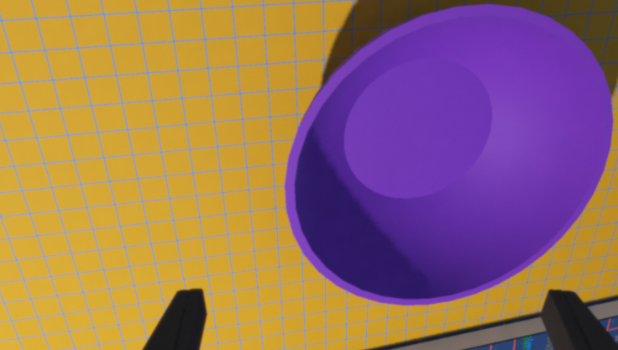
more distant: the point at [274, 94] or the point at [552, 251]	The point at [552, 251]
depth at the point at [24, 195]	0.195 m
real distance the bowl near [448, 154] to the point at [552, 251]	0.082 m
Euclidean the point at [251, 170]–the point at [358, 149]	0.040 m
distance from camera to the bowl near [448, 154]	0.212 m
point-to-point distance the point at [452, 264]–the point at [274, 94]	0.092 m
